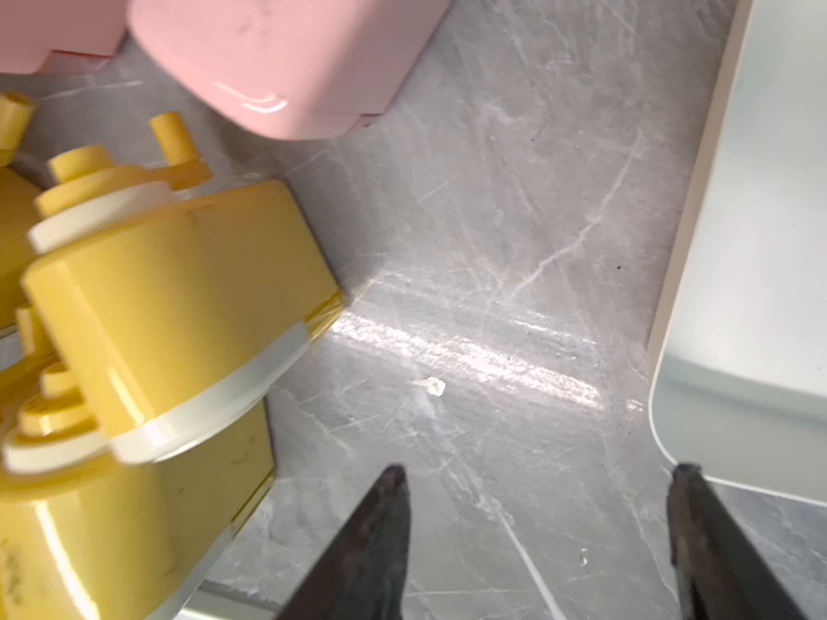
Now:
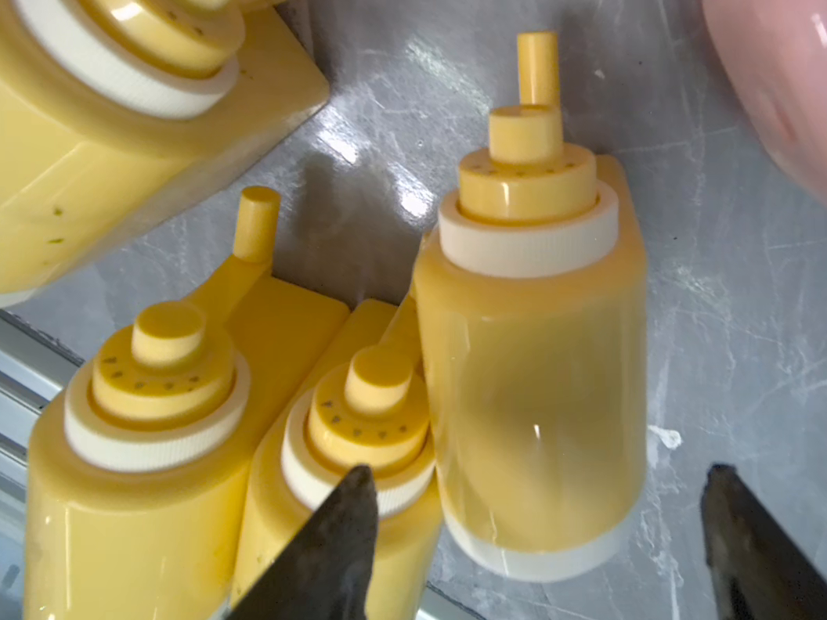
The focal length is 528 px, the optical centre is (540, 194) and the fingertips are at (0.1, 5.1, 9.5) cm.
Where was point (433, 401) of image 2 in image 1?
[69, 356]
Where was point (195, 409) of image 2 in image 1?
out of view
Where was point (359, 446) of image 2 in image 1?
[48, 416]
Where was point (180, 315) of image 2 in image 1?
out of view
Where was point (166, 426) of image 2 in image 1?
out of view
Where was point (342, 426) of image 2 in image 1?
[36, 408]
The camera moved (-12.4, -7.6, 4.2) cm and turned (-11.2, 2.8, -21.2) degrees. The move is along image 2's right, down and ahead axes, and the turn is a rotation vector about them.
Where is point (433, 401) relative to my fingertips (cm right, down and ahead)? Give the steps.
Same point in image 1: (69, 356)
Lens distortion: small
Without the rotation = (69, 356) rotated by (11.2, -2.8, 21.2) degrees = (16, 65)
Disparity in x = 16 - 433 = -417 px
Pixels from centre = 16 - 540 = -524 px
Depth = (focal length × move right - pixels from centre × move ahead) / disparity = (528 × (-12.4) - (-524) × 4.2) / (-417) = (-6547.2 - (-2200.8)) / (-417) = -4346.4 / (-417) = 10.4 cm
Right of the camera ≈ -2.1 cm
Down from the camera ≈ 3.8 cm
Offset = (right, down, depth) - fingertips = (-2.1, 3.8, 10.4) - (0.1, 5.1, 9.5) = (-2.2, -1.3, 0.9) cm
Between the fingers? maybe
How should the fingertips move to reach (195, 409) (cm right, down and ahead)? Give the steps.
Same point in image 1: out of view, so can't triangulate
Depth ≈ 11.6 cm
Right of the camera ≈ -7.6 cm
Down from the camera ≈ 4.4 cm
Offset = (right, down, depth) - fingertips = (-7.6, 4.4, 11.6) - (0.1, 5.1, 9.5) = (-7.7, -0.7, 2.1) cm
Between the fingers? no
